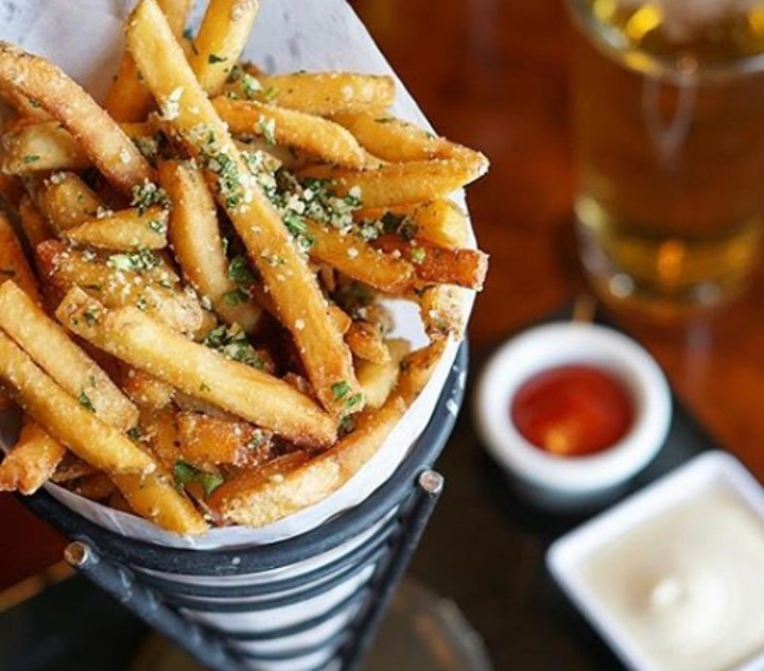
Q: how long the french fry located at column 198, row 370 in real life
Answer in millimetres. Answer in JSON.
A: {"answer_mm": 72}
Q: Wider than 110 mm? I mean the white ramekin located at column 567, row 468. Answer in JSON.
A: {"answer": false}
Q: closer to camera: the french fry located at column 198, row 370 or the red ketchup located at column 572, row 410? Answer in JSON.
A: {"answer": "french fry"}
